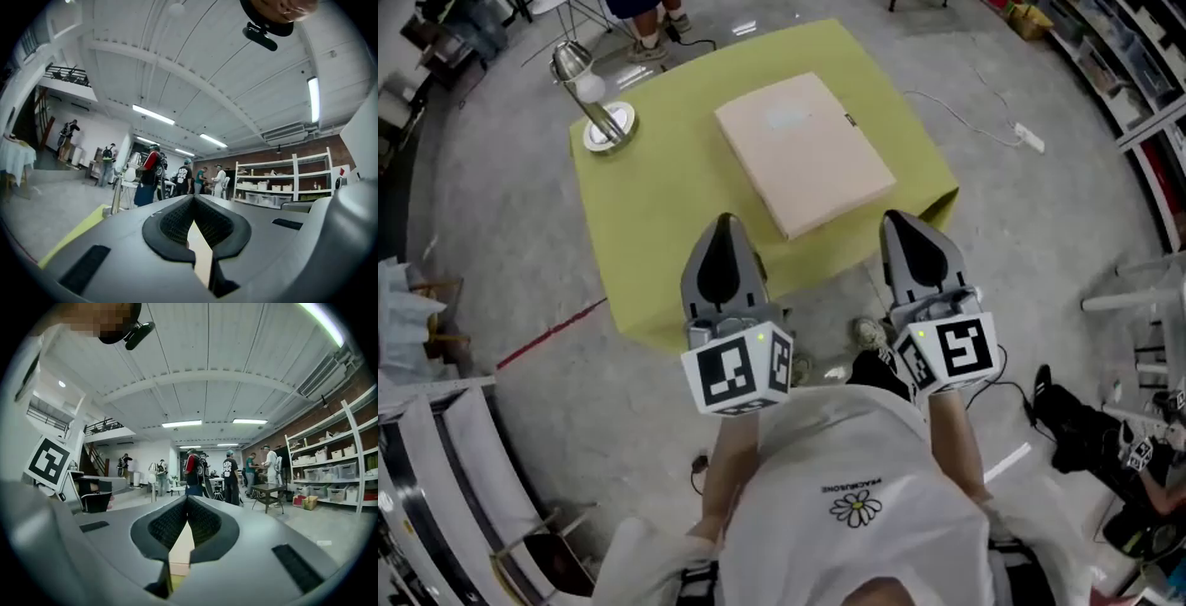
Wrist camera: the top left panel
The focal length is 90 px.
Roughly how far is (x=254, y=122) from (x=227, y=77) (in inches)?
63.89

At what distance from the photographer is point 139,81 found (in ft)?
5.432

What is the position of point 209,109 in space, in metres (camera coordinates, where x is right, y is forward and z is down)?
(0.497, 2.275, -1.145)

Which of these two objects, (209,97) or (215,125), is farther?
(215,125)

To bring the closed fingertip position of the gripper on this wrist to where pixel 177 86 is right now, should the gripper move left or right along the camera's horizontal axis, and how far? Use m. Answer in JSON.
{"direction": "left", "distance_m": 0.345}

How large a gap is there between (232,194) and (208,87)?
3.835 meters

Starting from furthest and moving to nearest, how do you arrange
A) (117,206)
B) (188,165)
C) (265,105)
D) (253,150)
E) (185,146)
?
(185,146)
(253,150)
(188,165)
(265,105)
(117,206)

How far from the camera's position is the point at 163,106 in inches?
96.15

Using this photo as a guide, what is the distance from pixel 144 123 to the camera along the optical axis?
3.576 meters

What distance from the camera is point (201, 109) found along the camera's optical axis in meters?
2.339

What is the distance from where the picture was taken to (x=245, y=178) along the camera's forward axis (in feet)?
9.873

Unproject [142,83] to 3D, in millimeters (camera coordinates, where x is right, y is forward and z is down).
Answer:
(-1194, 1706, -1644)

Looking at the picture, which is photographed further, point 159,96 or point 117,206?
point 159,96

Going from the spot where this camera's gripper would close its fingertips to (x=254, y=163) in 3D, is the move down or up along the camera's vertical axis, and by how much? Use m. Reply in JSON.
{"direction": "down", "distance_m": 0.433}

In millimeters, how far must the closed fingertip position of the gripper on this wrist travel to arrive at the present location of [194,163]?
6961

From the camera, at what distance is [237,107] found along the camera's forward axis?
76.32 inches

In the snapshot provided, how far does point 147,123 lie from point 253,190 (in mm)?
4726

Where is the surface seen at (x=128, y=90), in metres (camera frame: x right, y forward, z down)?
(-1.757, 1.886, -1.695)

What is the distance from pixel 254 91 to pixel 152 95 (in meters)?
2.458

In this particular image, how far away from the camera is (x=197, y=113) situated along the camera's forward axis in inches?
99.52

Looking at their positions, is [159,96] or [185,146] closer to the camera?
[159,96]

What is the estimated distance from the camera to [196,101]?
2.110 m

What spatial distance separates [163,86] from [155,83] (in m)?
0.209

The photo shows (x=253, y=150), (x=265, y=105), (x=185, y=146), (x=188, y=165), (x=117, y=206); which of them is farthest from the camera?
(x=185, y=146)

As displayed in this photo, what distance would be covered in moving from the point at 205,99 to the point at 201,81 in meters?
0.537

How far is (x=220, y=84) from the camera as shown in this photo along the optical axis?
1.526m

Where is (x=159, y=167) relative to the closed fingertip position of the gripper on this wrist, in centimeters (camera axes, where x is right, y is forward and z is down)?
(-58.6, 141.0, 23.1)
